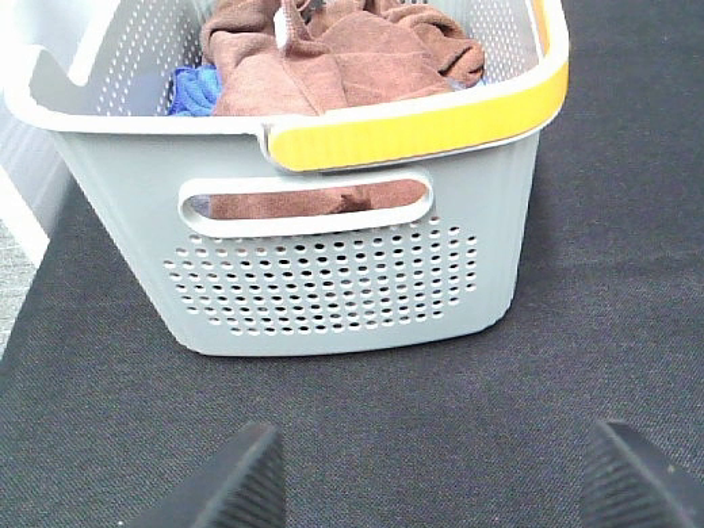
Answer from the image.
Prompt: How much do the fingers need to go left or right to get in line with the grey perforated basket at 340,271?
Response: 0.046m left, roughly.

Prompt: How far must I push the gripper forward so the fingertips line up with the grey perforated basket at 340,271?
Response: Approx. 0.248m.

